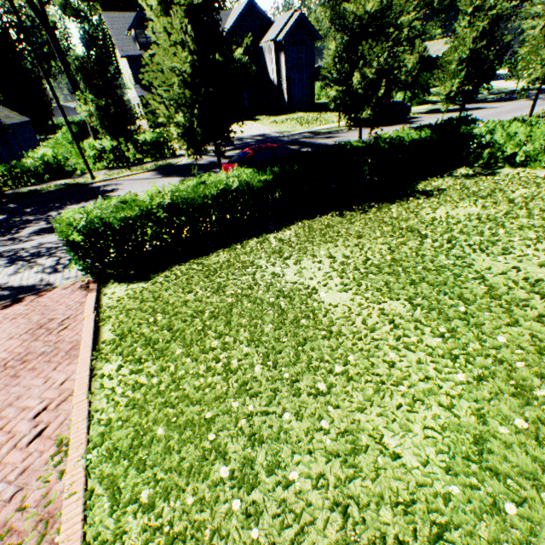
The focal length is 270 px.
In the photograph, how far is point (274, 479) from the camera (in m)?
2.55

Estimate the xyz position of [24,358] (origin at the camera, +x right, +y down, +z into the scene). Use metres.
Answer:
(-4.44, 1.53, 4.88)

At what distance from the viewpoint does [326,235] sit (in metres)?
7.39

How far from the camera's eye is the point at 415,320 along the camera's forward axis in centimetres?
395

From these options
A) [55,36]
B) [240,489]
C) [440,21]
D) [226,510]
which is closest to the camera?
[226,510]

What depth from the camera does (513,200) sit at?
738 centimetres

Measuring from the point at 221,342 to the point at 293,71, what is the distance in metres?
42.7

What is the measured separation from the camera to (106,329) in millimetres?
5406

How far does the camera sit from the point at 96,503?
8.68 ft

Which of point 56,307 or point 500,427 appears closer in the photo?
point 500,427

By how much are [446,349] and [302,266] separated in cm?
326

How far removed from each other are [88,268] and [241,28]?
38.1m

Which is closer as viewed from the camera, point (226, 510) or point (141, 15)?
point (226, 510)

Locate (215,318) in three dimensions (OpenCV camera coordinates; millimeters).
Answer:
(-1022, 810, 4844)

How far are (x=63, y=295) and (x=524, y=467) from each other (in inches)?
342

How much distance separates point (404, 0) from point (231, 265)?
143ft

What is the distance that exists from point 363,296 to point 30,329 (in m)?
6.75

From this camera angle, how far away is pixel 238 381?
11.8 feet

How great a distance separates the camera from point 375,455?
2.49 metres

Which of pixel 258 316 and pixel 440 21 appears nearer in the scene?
pixel 258 316

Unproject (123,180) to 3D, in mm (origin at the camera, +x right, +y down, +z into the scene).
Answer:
(-9177, -5653, 16828)

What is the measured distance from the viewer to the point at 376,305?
14.8 ft

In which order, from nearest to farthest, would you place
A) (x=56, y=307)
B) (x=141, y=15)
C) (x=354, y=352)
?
(x=354, y=352) < (x=56, y=307) < (x=141, y=15)
